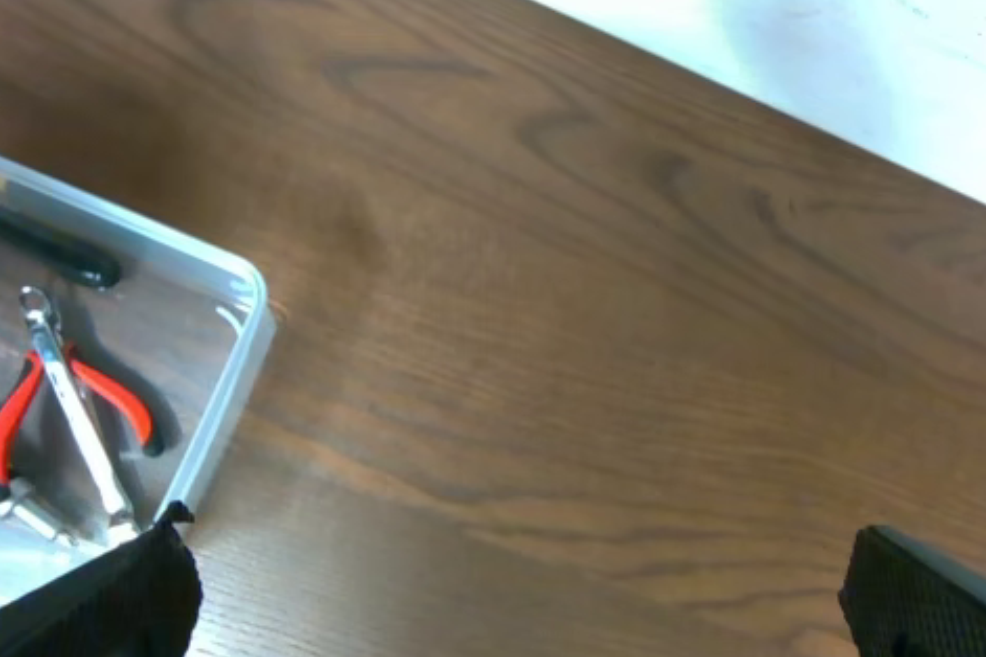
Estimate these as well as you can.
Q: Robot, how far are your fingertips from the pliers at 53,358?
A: About 385 mm.
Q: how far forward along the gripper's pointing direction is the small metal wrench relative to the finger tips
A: About 280 mm.
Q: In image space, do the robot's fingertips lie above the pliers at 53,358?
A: No.
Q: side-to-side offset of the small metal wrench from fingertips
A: 272 mm left.
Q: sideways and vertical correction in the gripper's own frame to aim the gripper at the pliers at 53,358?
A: 261 mm left, 99 mm down.
